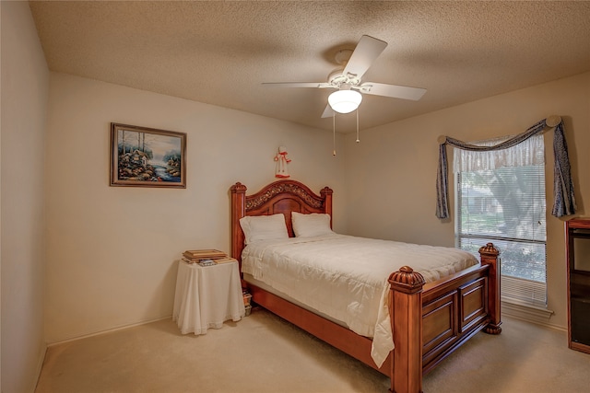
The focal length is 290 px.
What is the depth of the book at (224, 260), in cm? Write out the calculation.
Opposite edges: (214, 261), (235, 259)
Actual size ~ 22.9 cm
Size in pixels = sqrt((235 - 214)**2 + (261 - 259)**2) = 21 px
Distance from the camera = focal length * actual size / size in pixels = 290 * 22.9 / 21 = 316.2 cm
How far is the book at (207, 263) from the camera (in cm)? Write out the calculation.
Opposite edges: (198, 263), (216, 262)
Actual size ~ 18.9 cm
Size in pixels = sqrt((216 - 198)**2 + (263 - 262)**2) = 18 px
Distance from the camera = focal length * actual size / size in pixels = 290 * 18.9 / 18 = 304.5 cm
